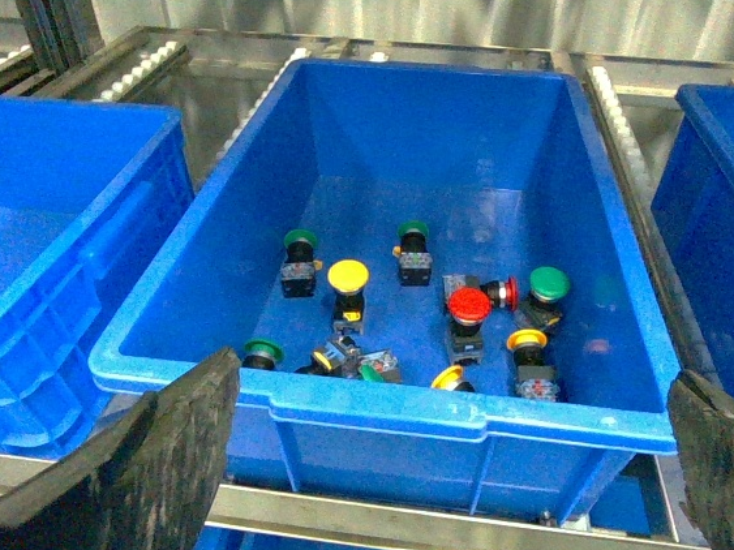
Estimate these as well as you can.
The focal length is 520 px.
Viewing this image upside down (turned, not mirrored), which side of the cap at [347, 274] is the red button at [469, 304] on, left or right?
left
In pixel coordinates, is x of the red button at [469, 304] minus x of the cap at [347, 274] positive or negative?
positive
